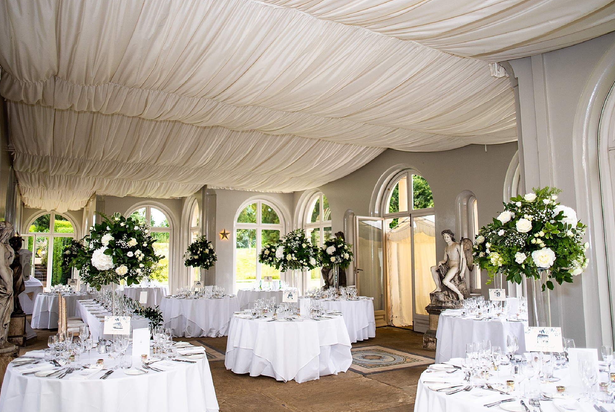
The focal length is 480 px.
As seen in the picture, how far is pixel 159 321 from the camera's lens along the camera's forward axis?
6.71 metres

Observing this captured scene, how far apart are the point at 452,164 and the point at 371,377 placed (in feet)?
15.9

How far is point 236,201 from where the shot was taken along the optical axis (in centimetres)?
1415

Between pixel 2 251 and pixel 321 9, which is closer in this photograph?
pixel 321 9

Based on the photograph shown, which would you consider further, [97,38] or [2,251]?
[2,251]

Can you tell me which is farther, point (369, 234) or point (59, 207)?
point (59, 207)

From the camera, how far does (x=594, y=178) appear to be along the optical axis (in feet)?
13.8

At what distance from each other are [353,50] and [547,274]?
104 inches

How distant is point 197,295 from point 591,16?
8.00 metres

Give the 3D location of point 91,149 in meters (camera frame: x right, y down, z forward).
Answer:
(-3.96, -1.04, 8.73)

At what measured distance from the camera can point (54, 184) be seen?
12.3 m

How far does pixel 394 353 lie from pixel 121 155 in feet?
20.1

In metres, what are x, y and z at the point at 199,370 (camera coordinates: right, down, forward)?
(-0.82, 1.25, 3.62)

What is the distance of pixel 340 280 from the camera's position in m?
10.8

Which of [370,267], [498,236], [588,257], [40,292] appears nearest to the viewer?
[498,236]

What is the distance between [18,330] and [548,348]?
339 inches

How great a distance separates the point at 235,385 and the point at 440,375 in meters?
3.28

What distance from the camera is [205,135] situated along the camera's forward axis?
8.56 meters

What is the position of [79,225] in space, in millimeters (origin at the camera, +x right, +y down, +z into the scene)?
(-8700, 744, 18225)

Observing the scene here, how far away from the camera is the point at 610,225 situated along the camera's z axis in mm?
4100

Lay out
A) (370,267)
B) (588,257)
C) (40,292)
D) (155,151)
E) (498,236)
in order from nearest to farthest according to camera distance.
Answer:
(498,236) → (588,257) → (155,151) → (370,267) → (40,292)

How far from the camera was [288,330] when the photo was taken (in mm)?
5838

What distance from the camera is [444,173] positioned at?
9.48 metres
